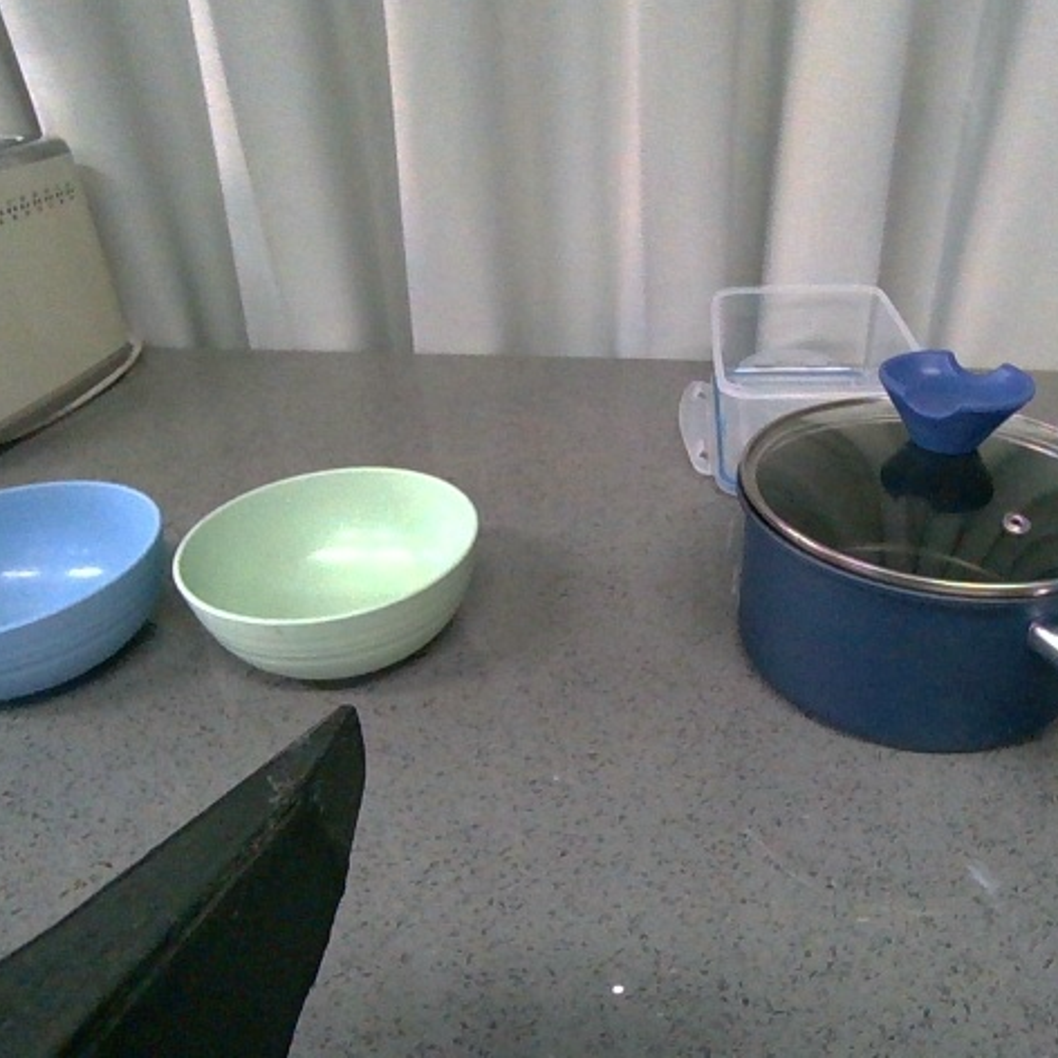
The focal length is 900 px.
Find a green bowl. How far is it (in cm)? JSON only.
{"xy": [328, 574], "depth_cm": 46.1}
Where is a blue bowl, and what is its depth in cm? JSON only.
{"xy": [43, 574], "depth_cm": 45.4}
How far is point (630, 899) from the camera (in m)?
0.31
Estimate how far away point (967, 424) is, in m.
0.34
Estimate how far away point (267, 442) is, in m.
0.63
